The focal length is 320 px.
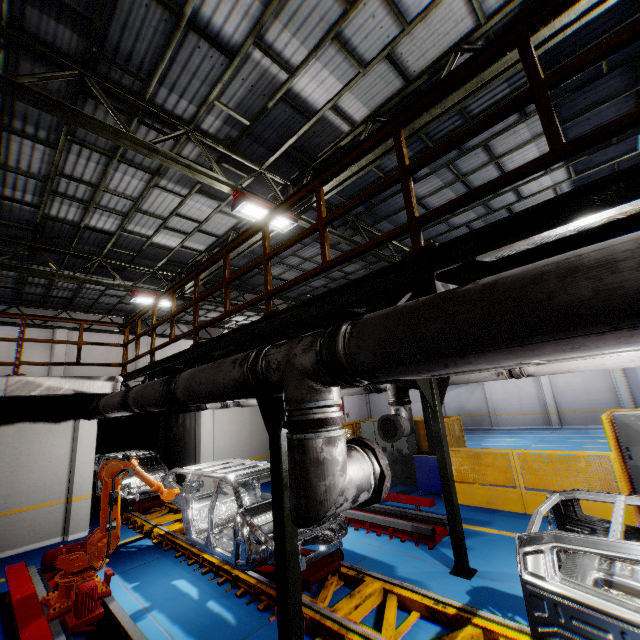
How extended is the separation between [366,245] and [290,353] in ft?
3.94

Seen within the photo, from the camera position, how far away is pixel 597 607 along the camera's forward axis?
2.40 metres

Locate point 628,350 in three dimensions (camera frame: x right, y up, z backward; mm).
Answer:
(4372, -432, -4535)

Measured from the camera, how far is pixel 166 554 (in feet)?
24.7

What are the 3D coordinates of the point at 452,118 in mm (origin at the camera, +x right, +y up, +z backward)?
(3063, 4659, -7398)

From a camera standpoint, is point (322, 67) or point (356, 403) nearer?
point (322, 67)

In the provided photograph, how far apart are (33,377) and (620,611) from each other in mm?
9361

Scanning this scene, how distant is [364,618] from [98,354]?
18.5 meters

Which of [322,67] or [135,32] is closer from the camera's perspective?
[135,32]

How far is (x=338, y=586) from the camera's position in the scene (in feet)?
18.0

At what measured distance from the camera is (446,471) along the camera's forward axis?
596cm

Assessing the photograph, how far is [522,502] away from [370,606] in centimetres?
546

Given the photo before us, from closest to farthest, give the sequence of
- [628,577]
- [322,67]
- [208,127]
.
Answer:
[628,577]
[322,67]
[208,127]

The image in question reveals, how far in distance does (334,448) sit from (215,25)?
665cm

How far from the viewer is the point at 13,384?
6492 mm

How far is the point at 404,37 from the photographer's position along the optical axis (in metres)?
5.57

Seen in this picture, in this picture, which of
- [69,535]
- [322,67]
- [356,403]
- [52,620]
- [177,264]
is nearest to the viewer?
[52,620]

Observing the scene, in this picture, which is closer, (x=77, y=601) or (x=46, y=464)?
(x=77, y=601)

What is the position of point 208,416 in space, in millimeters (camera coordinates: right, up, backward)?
(-4445, -3847, -12758)

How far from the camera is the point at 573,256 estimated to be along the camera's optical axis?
1474 millimetres

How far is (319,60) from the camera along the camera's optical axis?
5883 mm

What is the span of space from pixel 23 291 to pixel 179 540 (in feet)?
45.4

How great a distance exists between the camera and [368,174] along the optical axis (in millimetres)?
8992
